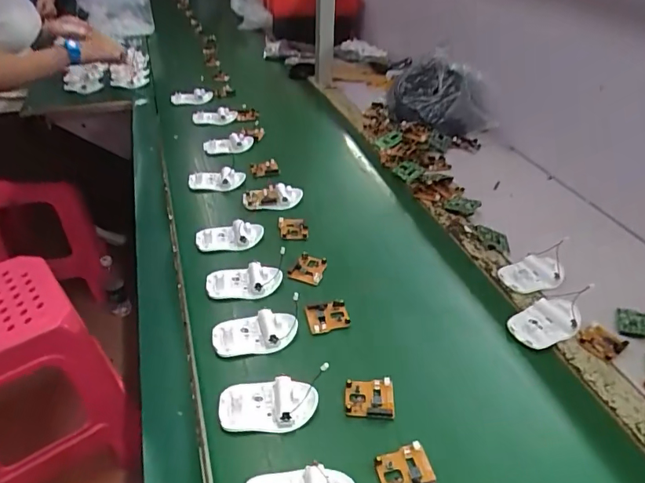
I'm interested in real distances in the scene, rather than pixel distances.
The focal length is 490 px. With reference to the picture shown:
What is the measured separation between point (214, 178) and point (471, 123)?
0.562 metres

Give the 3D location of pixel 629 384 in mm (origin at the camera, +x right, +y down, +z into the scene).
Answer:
(339, 158, 535)

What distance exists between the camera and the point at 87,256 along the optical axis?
162.1 cm

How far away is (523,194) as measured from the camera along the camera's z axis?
0.899 metres

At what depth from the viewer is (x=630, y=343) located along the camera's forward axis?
58.7 centimetres

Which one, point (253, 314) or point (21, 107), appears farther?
point (21, 107)

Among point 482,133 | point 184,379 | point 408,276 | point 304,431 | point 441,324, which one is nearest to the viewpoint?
point 304,431

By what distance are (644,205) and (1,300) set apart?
5.042ft

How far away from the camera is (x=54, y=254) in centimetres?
157.6

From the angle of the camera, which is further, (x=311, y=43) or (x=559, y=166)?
(x=311, y=43)

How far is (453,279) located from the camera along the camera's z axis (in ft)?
2.214

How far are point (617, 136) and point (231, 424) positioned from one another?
1073 millimetres

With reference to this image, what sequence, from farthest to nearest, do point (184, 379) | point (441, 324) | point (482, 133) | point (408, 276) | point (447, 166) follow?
point (482, 133) → point (447, 166) → point (408, 276) → point (441, 324) → point (184, 379)

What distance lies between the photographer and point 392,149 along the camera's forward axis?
0.980m

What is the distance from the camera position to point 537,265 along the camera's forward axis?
26.78 inches

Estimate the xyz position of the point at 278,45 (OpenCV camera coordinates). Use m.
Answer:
(-0.131, -0.591, 1.465)

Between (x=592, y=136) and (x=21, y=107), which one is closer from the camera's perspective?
(x=592, y=136)

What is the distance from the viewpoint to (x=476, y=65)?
0.926 meters

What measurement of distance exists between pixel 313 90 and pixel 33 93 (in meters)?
0.825

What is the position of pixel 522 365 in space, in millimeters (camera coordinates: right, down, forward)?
(229, 142, 555)

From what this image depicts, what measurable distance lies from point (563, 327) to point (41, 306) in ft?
3.243

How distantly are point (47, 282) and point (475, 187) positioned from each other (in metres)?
0.931

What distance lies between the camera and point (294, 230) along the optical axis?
76.2cm
